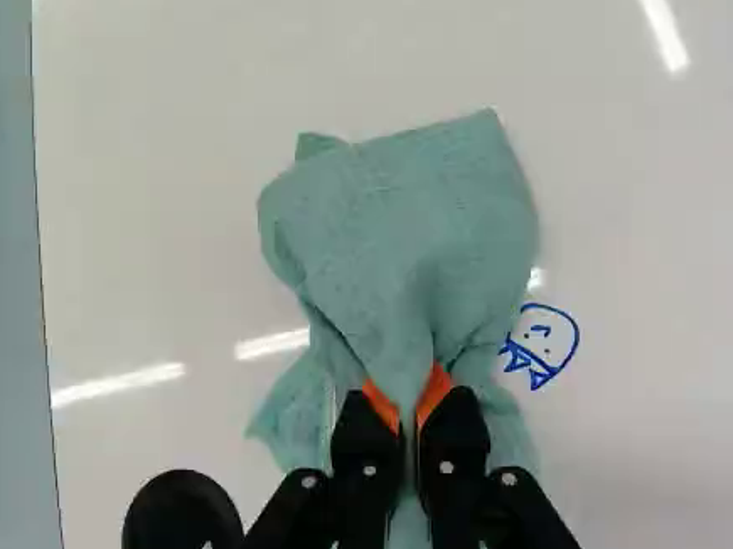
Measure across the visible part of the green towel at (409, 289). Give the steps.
Real span ≈ 11.9 cm
Edges: (292, 288), (523, 291)
Apparent span = √((523 − 292)² + (291 − 288)²) = 231 px
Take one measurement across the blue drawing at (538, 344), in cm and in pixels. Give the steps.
Real span ≈ 3.1 cm
Edges: (512, 331), (568, 361)
Apparent span = √((568 − 512)² + (361 − 331)²) = 64 px
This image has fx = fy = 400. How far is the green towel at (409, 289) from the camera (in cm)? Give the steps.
Depth = focal length × real span / apparent span = 400 × 11.9 / 231 = 20.6 cm
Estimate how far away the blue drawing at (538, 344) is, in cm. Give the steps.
Depth = focal length × real span / apparent span = 400 × 3.1 / 64 = 19.4 cm
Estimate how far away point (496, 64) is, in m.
0.23
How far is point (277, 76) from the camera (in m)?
0.27
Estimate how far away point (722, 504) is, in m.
0.18
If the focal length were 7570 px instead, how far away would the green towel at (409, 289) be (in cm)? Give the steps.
Depth = focal length × real span / apparent span = 7570 × 11.9 / 231 = 390.0 cm
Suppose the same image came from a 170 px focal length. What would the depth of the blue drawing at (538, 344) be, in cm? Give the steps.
Depth = focal length × real span / apparent span = 170 × 3.1 / 64 = 8.2 cm
